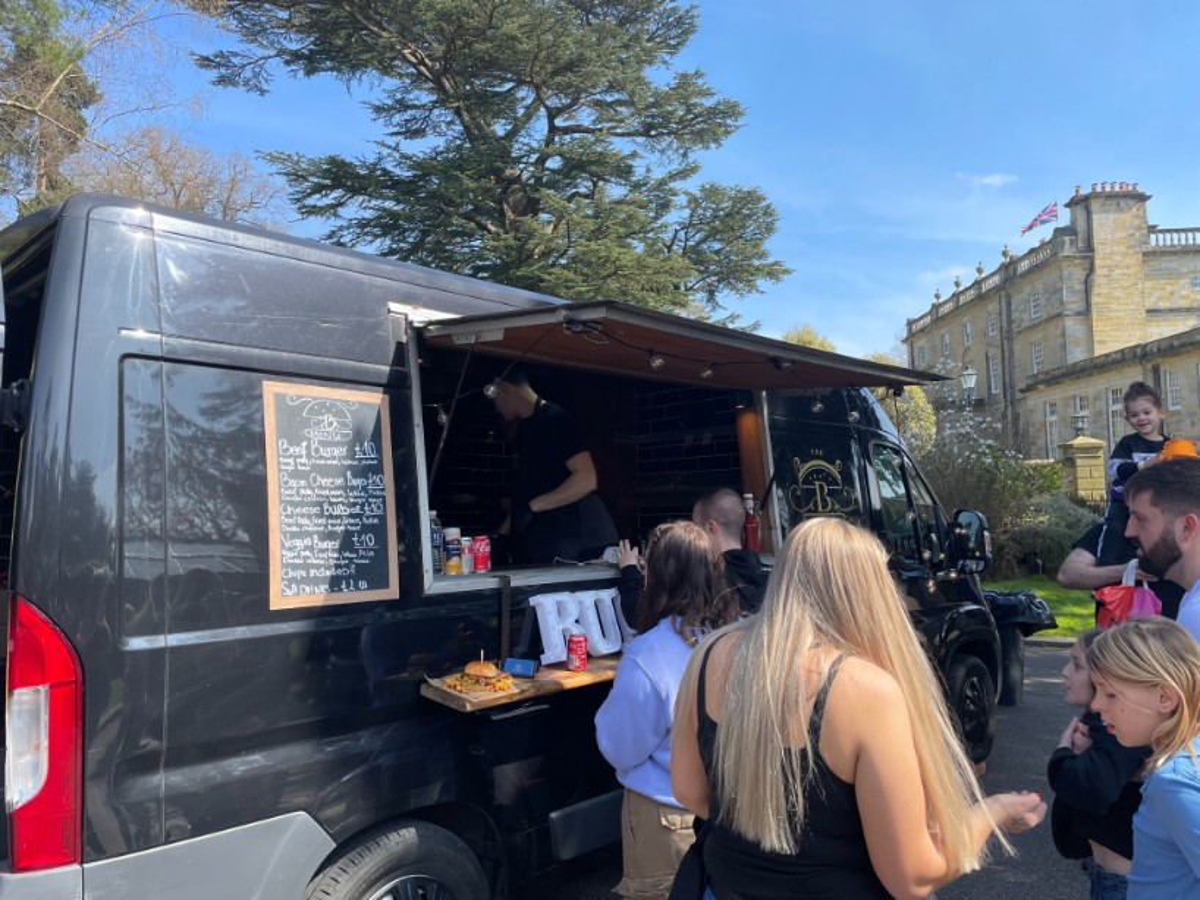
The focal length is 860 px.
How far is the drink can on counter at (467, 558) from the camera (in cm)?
348.6
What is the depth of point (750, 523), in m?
4.711
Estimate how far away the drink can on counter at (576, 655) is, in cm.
314.5
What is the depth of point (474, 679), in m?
2.773
